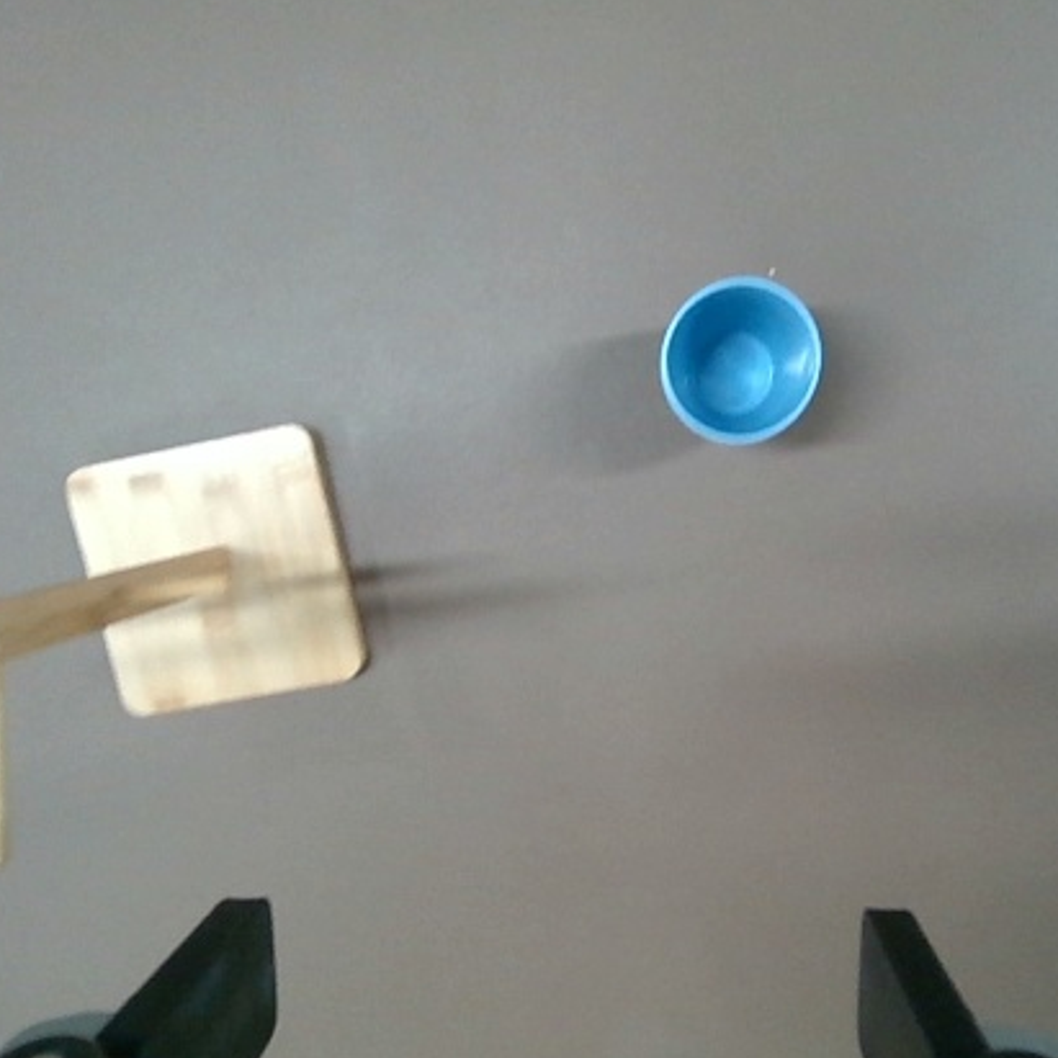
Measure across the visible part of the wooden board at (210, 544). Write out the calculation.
Real size ≈ 16.1 cm
Endpoints: (190, 447), (242, 699)
Apparent size = √((242 − 190)² + (699 − 447)²) = 257 px
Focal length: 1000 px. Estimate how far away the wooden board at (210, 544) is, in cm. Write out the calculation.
Distance = focal length × real size / apparent size = 1000 × 16.1 / 257 = 62.6 cm
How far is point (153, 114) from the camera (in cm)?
59.2
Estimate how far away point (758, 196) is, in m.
0.58
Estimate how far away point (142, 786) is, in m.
0.66
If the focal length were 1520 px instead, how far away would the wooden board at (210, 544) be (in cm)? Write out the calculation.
Distance = focal length × real size / apparent size = 1520 × 16.1 / 257 = 95.2 cm
